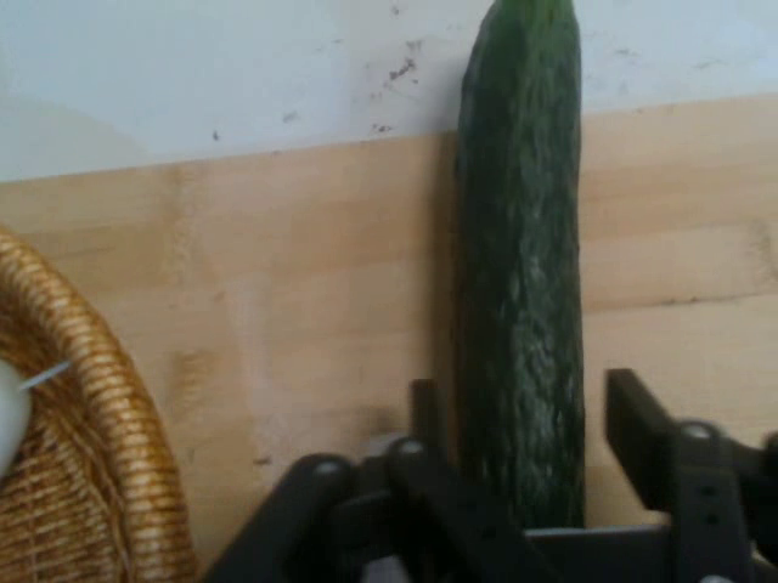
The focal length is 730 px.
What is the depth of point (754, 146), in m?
0.249
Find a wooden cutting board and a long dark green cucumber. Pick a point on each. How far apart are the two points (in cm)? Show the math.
Wooden cutting board: pixel (304, 269), depth: about 25.0 cm
Long dark green cucumber: pixel (523, 243), depth: about 20.7 cm
Difference in the image plane: about 6.7 cm
Depth difference = 25.0 - 20.7 = 4.3 cm
Straight-line distance = sqrt(difference in the image plane^2 + depth difference^2) = sqrt(6.7^2 + 4.3^2) = 8.0 cm
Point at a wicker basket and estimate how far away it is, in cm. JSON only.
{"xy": [85, 401], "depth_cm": 16.4}
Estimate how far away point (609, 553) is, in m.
0.108
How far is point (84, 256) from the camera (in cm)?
25.9
